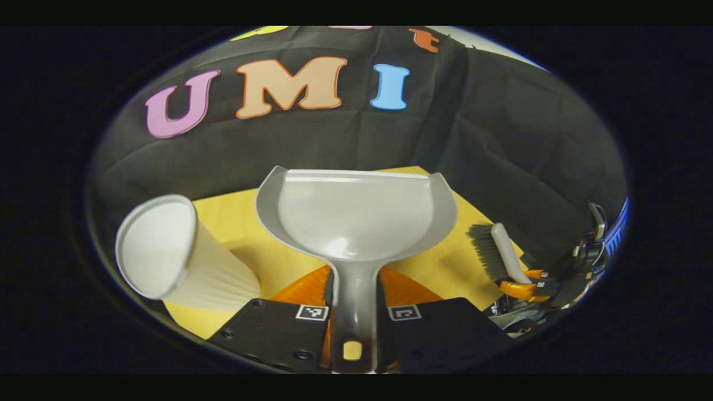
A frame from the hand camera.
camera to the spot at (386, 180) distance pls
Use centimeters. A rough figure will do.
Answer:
~21 cm
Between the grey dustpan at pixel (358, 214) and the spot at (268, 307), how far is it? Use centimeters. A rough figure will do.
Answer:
~13 cm
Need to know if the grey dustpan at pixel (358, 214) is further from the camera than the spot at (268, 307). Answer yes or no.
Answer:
yes
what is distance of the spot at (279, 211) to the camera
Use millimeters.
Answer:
~185 mm
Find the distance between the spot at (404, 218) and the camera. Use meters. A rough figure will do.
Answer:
~0.18 m
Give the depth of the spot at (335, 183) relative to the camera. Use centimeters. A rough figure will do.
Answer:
~21 cm
